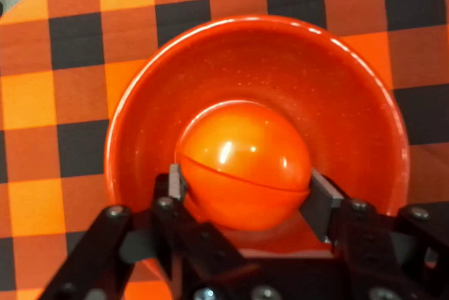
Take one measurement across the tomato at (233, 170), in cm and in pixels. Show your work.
Physical span ~ 6.0 cm
Edges: (190, 191), (302, 138)
Span in the image = sqrt((302 - 190)**2 + (191 - 138)**2) = 124 px
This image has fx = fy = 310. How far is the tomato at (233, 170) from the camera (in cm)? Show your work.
Distance from the camera = focal length * physical span / span in the image = 310 * 6.0 / 124 = 15.0 cm
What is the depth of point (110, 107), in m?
0.231
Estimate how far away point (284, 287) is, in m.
0.083
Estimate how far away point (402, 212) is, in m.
0.117
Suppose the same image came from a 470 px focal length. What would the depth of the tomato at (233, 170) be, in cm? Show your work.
Distance from the camera = focal length * physical span / span in the image = 470 * 6.0 / 124 = 22.7 cm
